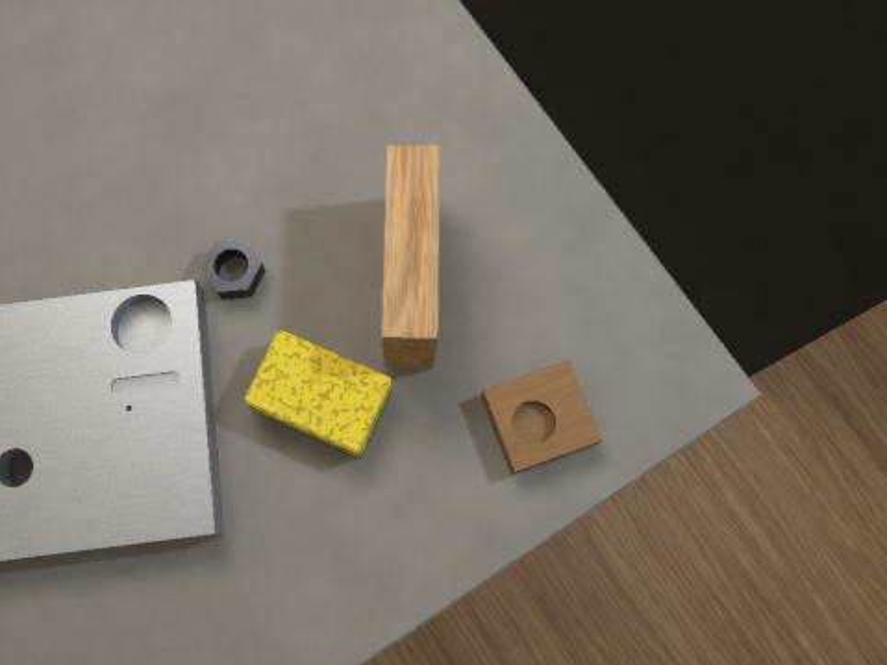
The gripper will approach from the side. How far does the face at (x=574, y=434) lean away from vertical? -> 90°.
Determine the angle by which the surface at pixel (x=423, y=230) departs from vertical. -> 90°.
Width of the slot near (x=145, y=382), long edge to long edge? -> 0.4 in.
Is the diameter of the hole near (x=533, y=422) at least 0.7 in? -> Yes.
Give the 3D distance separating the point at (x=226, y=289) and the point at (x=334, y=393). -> 4.4 in.
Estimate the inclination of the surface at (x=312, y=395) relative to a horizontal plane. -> 0°.
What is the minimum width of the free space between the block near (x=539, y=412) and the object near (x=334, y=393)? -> 2.5 in.
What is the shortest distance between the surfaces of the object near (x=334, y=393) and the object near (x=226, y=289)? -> 1.6 in.
